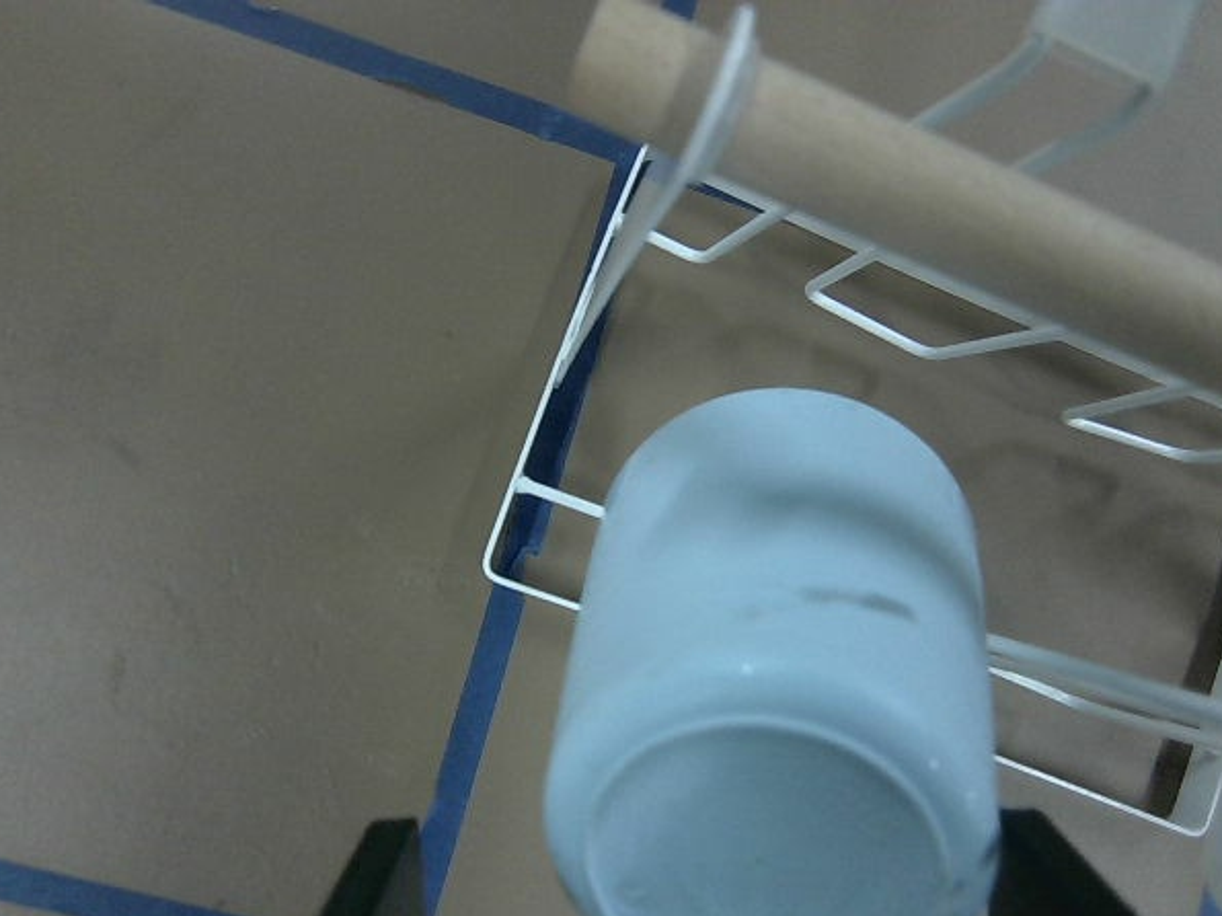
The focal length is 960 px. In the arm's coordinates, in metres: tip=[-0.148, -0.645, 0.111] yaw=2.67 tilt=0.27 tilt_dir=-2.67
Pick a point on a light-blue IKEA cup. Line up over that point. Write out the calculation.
Light-blue IKEA cup: at (773, 806)
Going straight down, the gripper lands at: (698, 836)
Gap right in the image ≈ -0.002 m
Gap up in the image ≈ 0.015 m
Image right, in the arm's axes = (cos(yaw), sin(yaw)) = (cos(2.67), sin(2.67)) = (-0.891, 0.454)
Image up, in the arm's axes = (-sin(yaw), cos(yaw)) = (-0.454, -0.891)
Move = gap right · image right + gap up · image up = -0.002 · (-0.891, 0.454) + 0.015 · (-0.454, -0.891) = (-0.005, -0.014) m
New position = tip + move = (-0.148, -0.645) + (-0.005, -0.014) = (-0.153, -0.659) m
Length of the move = √((-0.005)² + (-0.014)²) = 0.015 m
Already lined up (within 0.02 m)? 0.015 < 0.02, so yes
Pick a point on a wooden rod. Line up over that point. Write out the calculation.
Wooden rod: at (822, 153)
Going straight down, the gripper lands at: (698, 836)
Gap right in the image ≈ -0.001 m
Gap up in the image ≈ 0.086 m
Image right, in the arm's axes = (cos(yaw), sin(yaw)) = (cos(2.67), sin(2.67)) = (-0.891, 0.454)
Image up, in the arm's axes = (-sin(yaw), cos(yaw)) = (-0.454, -0.891)
Move = gap right · image right + gap up · image up = -0.001 · (-0.891, 0.454) + 0.086 · (-0.454, -0.891) = (-0.038, -0.077) m
New position = tip + move = (-0.148, -0.645) + (-0.038, -0.077) = (-0.186, -0.722) m
Length of the move = √((-0.038)² + (-0.077)²) = 0.086 m
Already lined up (within 0.02 m)? 0.086 ≥ 0.02, so no
